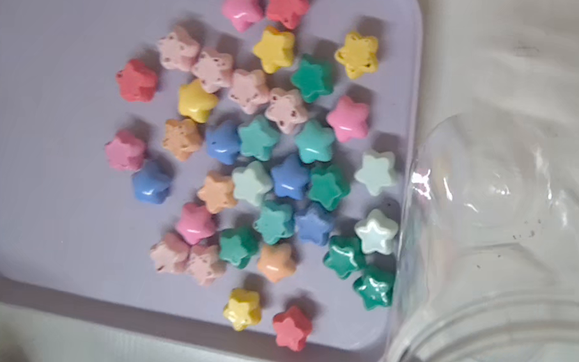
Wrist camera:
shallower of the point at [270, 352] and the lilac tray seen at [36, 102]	point at [270, 352]
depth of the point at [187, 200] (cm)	29.6
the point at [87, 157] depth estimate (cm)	32.0
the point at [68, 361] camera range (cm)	36.2
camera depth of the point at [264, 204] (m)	0.264
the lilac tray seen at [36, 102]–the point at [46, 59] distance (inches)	1.1
